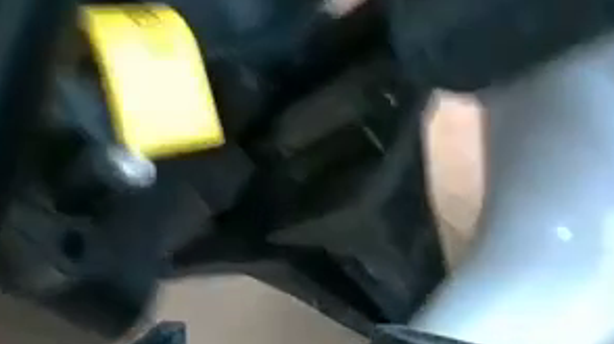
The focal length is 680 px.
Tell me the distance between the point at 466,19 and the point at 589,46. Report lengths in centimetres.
1.7
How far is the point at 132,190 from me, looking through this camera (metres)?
0.103
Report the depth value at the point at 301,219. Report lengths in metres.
0.149
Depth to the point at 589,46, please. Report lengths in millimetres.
105
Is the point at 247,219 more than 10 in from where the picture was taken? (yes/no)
No.
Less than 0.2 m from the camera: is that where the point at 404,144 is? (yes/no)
Yes.
